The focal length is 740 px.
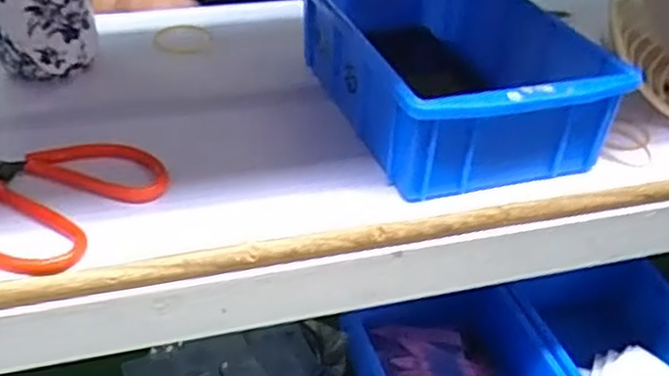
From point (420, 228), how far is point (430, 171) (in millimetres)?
30

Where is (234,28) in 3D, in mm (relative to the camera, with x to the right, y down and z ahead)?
(-75, -120, 552)

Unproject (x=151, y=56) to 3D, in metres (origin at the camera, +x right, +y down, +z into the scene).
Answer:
(-0.129, -0.093, 0.517)

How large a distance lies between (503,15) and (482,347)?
0.259 m

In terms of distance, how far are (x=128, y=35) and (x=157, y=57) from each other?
1.44 inches

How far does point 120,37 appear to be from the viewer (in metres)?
0.532

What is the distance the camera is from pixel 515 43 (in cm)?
48.3

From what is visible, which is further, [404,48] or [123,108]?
[404,48]

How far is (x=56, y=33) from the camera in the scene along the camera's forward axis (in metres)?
0.456

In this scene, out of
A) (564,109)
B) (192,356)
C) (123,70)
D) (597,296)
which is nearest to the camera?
(564,109)

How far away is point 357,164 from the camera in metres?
0.430

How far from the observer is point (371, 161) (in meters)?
0.431

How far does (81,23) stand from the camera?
1.530ft

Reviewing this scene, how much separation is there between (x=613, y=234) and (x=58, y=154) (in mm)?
329

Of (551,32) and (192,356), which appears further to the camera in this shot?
(192,356)

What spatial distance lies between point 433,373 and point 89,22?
35.7cm

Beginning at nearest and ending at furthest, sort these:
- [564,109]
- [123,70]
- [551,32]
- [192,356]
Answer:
[564,109] < [551,32] < [123,70] < [192,356]

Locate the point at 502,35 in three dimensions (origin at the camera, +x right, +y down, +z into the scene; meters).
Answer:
(0.113, -0.102, 0.495)

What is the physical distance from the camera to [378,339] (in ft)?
1.962

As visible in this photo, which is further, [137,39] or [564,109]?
[137,39]

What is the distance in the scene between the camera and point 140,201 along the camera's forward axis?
377mm

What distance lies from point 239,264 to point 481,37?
0.858ft

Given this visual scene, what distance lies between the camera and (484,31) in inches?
20.09
